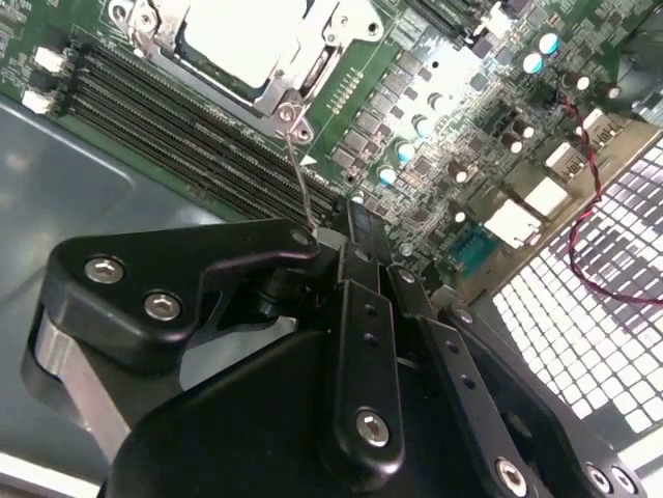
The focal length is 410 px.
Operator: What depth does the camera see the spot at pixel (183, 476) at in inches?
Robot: Its depth is about 2.0 inches.
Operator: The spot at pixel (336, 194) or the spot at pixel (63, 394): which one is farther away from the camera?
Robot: The spot at pixel (336, 194), it's more distant.
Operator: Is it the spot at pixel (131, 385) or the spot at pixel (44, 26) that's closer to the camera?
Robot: Going with the spot at pixel (131, 385).
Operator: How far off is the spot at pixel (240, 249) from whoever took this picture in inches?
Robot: 3.7 inches from the camera.
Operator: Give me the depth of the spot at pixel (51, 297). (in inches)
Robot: Its depth is about 2.7 inches.
